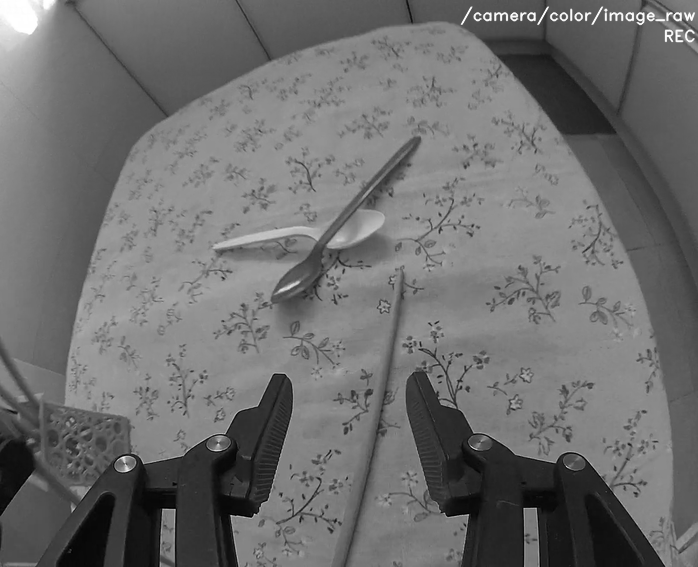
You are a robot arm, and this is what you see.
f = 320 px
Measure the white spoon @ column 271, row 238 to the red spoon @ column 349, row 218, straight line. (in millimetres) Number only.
62
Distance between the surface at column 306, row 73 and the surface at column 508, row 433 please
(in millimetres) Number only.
416
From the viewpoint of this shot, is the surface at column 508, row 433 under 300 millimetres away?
yes
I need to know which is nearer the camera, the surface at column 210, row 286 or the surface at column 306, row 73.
surface at column 210, row 286
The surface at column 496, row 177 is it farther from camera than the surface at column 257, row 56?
no
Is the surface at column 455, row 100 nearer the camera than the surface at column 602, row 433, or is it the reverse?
surface at column 602, row 433
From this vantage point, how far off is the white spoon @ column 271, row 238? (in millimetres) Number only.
240
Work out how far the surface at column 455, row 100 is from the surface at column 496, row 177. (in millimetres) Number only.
102
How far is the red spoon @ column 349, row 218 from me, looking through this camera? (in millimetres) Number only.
227
